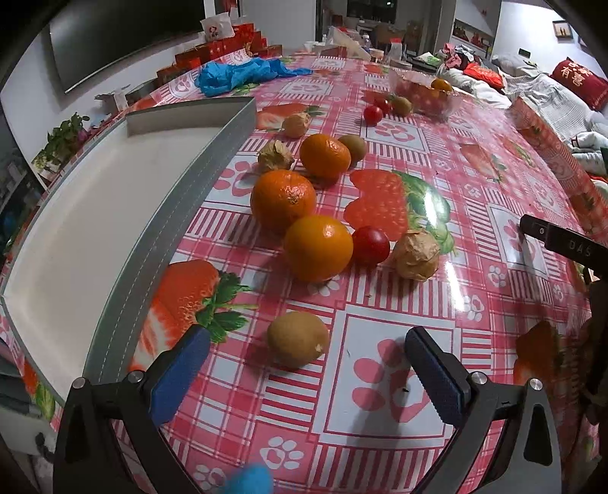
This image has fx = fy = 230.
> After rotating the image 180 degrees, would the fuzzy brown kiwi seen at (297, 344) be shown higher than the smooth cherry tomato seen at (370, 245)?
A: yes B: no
A
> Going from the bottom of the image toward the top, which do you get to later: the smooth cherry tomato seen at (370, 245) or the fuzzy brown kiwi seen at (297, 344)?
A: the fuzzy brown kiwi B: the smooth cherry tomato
B
